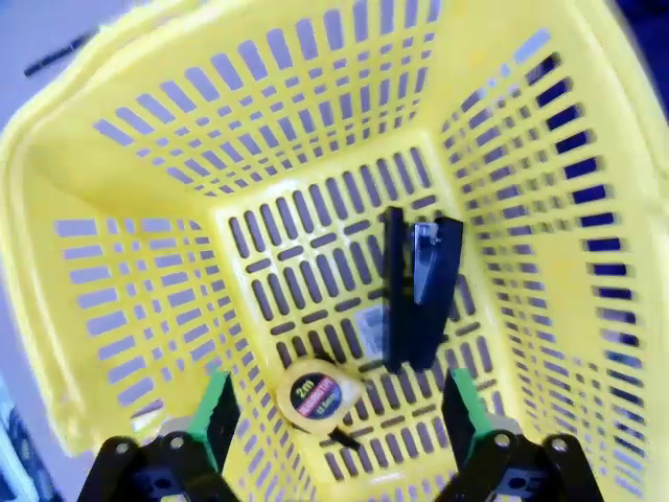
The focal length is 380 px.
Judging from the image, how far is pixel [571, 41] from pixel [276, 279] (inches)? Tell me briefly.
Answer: A straight line from pixel [571, 41] to pixel [276, 279] would be 9.9 inches long.
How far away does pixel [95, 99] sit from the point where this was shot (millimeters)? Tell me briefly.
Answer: From the viewpoint of this photo, pixel [95, 99] is 121 millimeters away.
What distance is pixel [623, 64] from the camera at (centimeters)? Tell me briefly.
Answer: Pixel [623, 64] sits 9.8 centimeters from the camera.
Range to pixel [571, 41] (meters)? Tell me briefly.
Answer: The distance from the camera to pixel [571, 41] is 0.111 meters.
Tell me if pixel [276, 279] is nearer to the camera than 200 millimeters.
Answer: no
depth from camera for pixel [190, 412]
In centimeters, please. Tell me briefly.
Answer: The depth of pixel [190, 412] is 18.7 centimeters.
